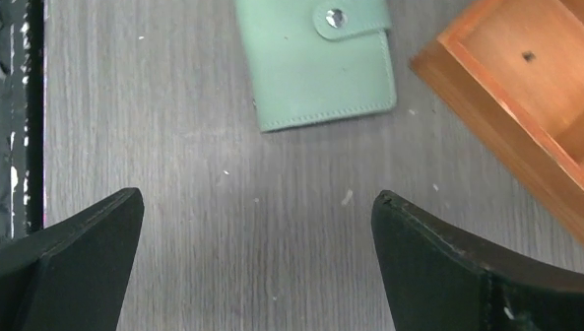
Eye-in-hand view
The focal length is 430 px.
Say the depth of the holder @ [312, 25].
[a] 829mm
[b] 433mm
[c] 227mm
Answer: [c]
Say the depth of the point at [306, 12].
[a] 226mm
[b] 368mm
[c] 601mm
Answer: [a]
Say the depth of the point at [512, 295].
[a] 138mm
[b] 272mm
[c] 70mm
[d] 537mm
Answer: [c]
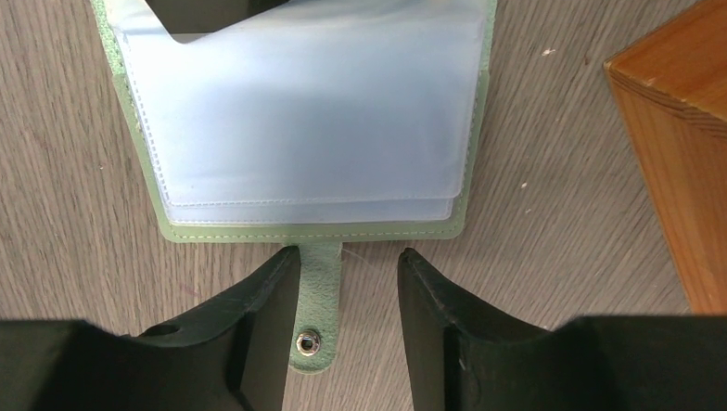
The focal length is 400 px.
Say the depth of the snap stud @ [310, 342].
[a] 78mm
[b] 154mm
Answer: [b]
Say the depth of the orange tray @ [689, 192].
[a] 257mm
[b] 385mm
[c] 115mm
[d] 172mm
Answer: [c]
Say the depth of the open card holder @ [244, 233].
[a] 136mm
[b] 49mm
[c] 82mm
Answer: [a]
